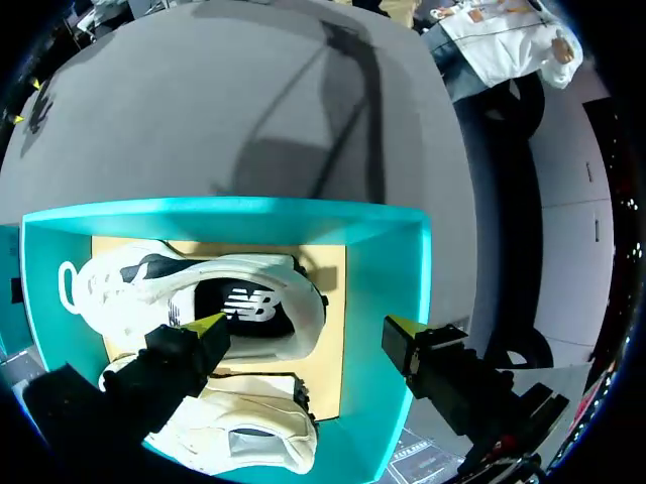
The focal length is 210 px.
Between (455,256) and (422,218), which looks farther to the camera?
(455,256)

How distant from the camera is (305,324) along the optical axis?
0.129m

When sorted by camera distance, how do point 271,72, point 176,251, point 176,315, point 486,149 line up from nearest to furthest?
point 176,315 < point 176,251 < point 271,72 < point 486,149

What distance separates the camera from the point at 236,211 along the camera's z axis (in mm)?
100

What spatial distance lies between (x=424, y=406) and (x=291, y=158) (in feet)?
1.659

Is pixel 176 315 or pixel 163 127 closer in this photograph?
pixel 176 315

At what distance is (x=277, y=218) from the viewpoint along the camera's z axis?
0.115 meters

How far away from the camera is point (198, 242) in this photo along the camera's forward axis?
0.697 feet

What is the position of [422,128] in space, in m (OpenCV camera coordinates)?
(0.188, -0.199, 0.306)

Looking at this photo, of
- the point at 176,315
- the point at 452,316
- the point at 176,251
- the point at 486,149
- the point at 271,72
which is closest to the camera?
the point at 176,315

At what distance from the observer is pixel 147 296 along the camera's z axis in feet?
0.379

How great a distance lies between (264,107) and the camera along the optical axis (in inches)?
9.54

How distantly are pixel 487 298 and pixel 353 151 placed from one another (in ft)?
6.349

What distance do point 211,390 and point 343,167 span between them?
1.017 ft

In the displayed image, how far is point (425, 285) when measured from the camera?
125mm

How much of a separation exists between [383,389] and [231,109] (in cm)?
36.5

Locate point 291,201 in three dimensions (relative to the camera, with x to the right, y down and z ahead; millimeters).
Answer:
(-12, -20, 105)

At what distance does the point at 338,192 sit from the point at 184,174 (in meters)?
0.196

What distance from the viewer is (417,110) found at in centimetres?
30.6

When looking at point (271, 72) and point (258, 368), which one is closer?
point (258, 368)

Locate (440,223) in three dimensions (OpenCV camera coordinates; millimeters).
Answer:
(201, -29, 303)

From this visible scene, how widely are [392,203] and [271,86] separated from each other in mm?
245

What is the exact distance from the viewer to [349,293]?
0.794ft
